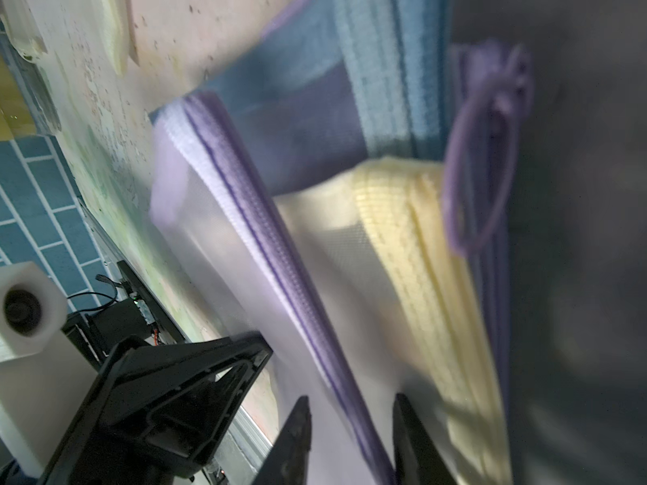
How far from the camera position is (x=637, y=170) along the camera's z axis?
1.60 inches

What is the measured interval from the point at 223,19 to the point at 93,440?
6.36 inches

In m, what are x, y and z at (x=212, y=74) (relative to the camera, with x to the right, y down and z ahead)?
(-0.043, -0.061, 0.112)

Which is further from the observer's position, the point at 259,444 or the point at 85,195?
the point at 85,195

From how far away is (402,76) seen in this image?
0.047 meters

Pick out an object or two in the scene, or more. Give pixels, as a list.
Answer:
- yellow mesh pouch (406,235)
- blue mesh pouch (313,84)

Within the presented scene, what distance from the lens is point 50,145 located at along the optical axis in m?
0.524

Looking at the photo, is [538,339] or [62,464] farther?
[62,464]

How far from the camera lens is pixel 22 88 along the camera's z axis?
362mm

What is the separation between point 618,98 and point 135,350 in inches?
7.71

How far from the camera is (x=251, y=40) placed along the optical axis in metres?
0.086

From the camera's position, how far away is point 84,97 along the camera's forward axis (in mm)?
262

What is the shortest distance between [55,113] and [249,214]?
48.5cm

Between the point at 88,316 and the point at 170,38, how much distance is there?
0.371m

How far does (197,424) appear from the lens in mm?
150

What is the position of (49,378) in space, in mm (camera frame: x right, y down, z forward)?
(-127, 59, 135)

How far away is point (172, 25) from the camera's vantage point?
0.121 m
